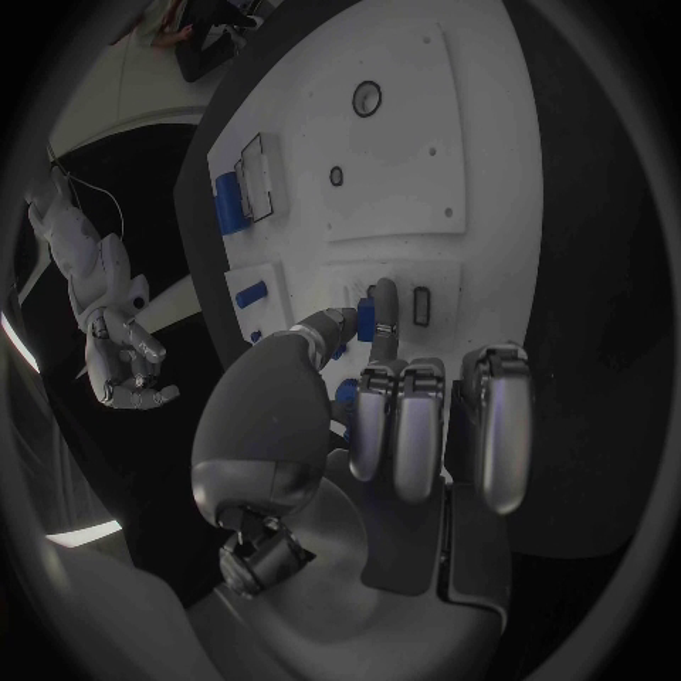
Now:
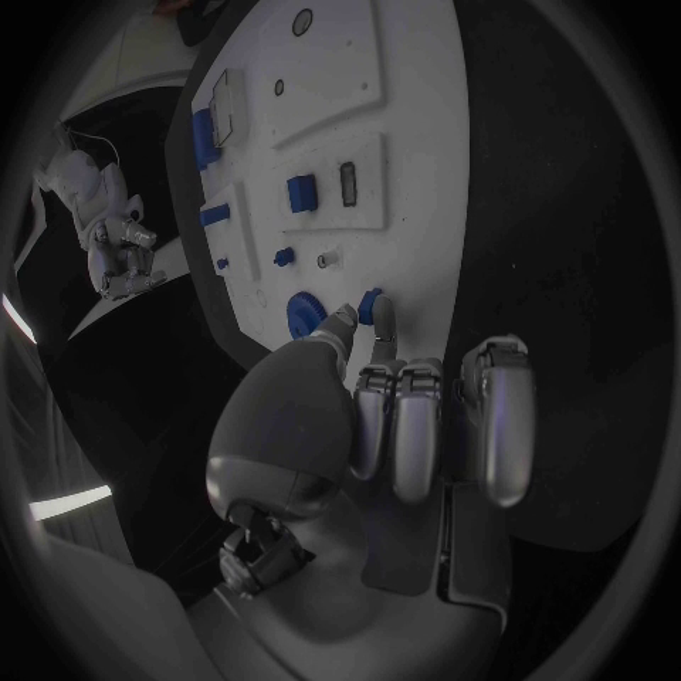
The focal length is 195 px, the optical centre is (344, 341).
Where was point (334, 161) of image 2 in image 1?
[406, 280]
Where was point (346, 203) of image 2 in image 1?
[417, 322]
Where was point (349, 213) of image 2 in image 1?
[420, 332]
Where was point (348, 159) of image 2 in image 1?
[423, 284]
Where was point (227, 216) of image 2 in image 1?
[264, 295]
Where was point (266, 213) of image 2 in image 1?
[312, 301]
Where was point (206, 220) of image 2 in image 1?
[244, 304]
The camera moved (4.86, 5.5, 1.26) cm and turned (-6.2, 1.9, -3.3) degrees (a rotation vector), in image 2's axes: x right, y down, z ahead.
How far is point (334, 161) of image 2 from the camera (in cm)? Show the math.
Same point in image 1: (406, 280)
Lens distortion: too large to triangulate
Estimated depth ≈ 11.2 cm
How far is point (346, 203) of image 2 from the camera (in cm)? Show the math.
Same point in image 1: (417, 322)
Lens distortion: too large to triangulate
Estimated depth ≈ 12.3 cm
